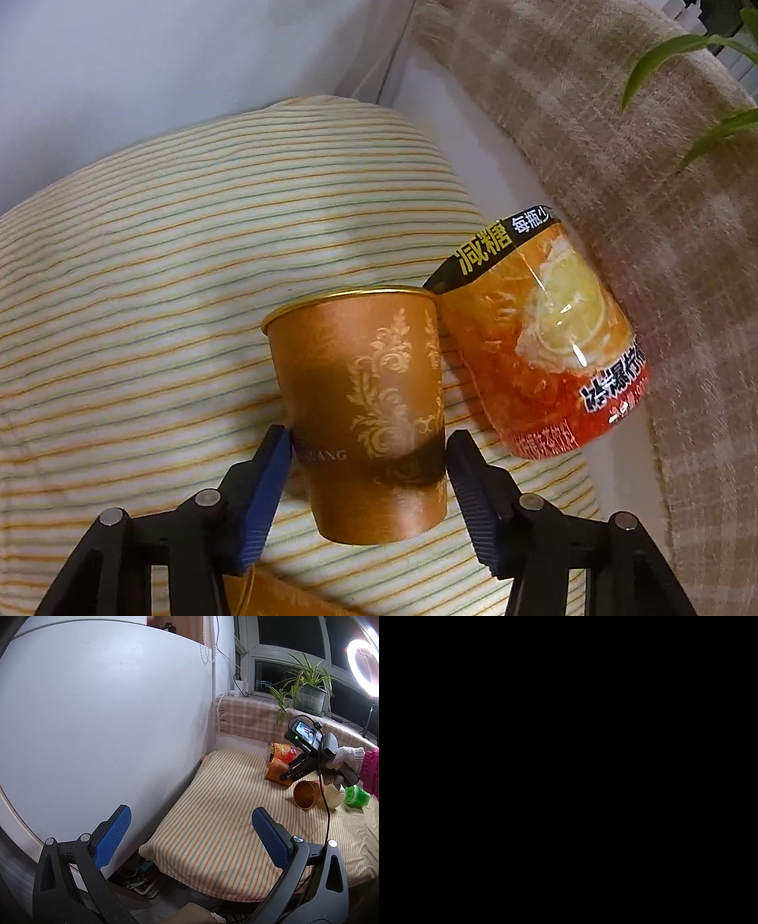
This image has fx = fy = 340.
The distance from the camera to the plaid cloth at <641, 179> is 4.0 inches.
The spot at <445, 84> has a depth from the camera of 7.3 inches.
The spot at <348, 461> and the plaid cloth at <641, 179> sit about 5.9 inches from each other.
